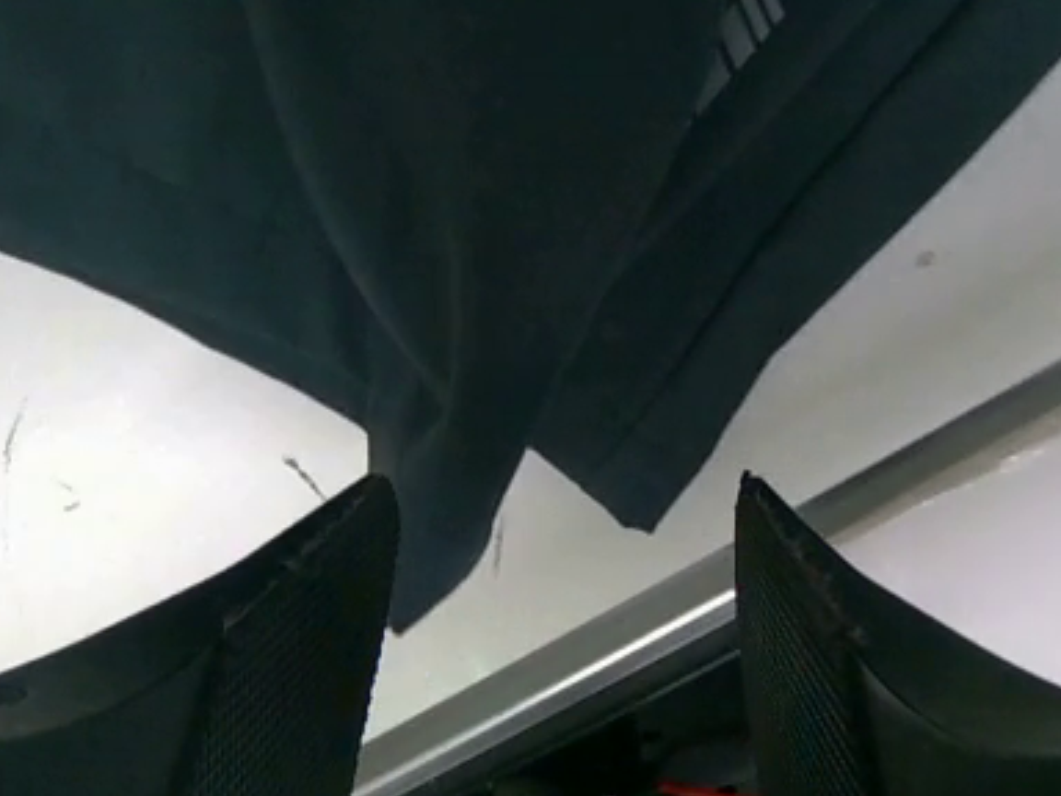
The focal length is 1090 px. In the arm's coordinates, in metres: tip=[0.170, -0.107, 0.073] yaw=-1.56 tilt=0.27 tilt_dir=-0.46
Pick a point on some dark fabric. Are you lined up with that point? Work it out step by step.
Dark fabric: pixel (280, 17)
Spot straight below the gripper: (537, 326)
Gap right in the image ≈ -0.035 m
Gap up in the image ≈ 0.049 m
Image right, in the arm's axes = (cos(yaw), sin(yaw)) = (cos(-1.56), sin(-1.56)) = (0.011, -1.000)
Image up, in the arm's axes = (-sin(yaw), cos(yaw)) = (1.000, 0.011)
Move = gap right × image right + gap up × image up = -0.035 × (0.011, -1.000) + 0.049 × (1.000, 0.011) = (0.049, 0.036) m
Target = tip + move = (0.170, -0.107) + (0.049, 0.036) = (0.219, -0.071) m
Distance to move = √(0.049² + 0.036²) = 0.061 m
Lined up (within 0.02 m)? 0.061 ≥ 0.02, so no
